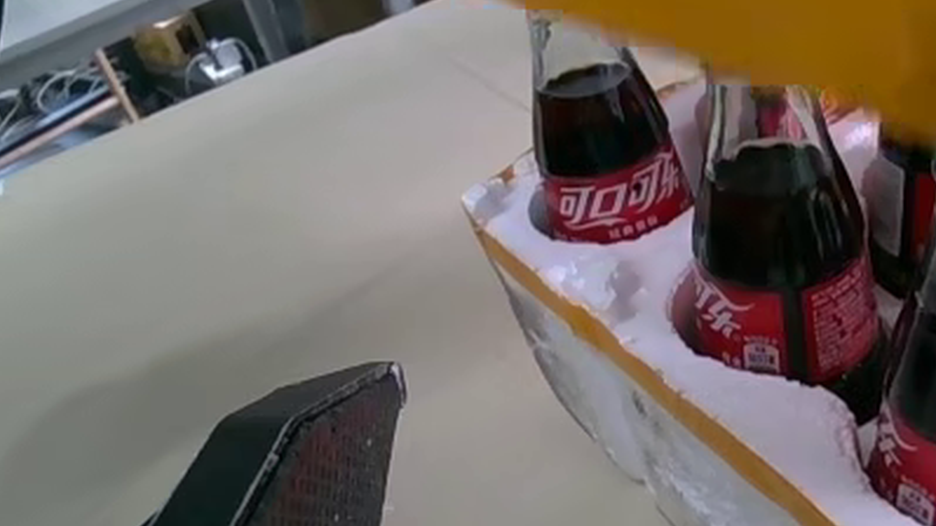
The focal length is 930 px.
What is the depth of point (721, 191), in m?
0.242
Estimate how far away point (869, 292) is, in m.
0.257
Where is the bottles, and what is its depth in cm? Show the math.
Position in the image: (775, 252)
Endpoints: (695, 245), (864, 255)
Apparent span = sqrt((864 - 695)^2 + (255 - 245)^2) = 169 px
Real span: about 4.5 cm
Depth = focal length * real span / apparent span = 930 * 4.5 / 169 = 24.8 cm
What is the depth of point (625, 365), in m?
0.272
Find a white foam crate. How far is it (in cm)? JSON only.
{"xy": [789, 515], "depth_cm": 22.1}
